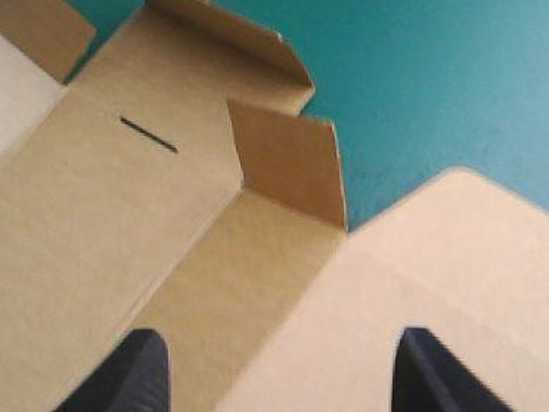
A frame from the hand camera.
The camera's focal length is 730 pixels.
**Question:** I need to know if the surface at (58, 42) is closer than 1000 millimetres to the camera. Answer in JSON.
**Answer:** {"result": true}

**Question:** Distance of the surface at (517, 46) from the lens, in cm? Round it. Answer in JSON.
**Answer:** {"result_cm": 59}

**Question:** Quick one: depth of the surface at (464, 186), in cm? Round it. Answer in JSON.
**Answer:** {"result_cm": 53}

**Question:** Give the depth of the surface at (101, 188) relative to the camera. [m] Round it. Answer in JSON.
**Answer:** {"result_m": 0.56}

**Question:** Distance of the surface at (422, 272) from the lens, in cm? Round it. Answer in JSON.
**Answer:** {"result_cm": 50}

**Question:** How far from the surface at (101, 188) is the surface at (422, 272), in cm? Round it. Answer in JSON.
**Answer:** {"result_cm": 25}

